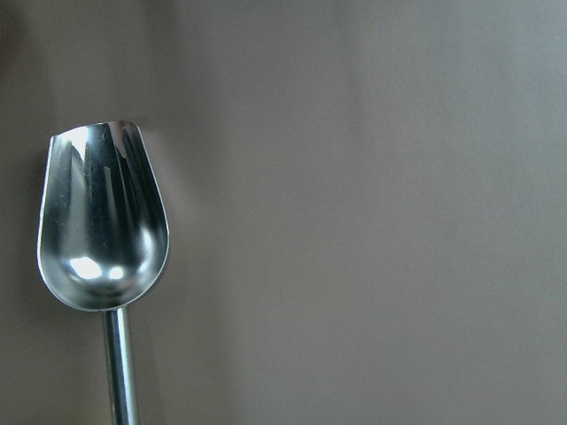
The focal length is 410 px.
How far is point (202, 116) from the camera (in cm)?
33.6
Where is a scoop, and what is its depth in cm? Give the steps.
Location: (103, 239)
Opposite edges: (39, 266), (158, 276)
Apparent span = √((158 - 39)² + (276 - 266)²) = 119 px
Real span ≈ 8.6 cm
Distance from the camera = focal length × real span / apparent span = 410 × 8.6 / 119 = 29.6 cm
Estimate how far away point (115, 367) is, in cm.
29.1
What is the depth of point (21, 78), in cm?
33.4
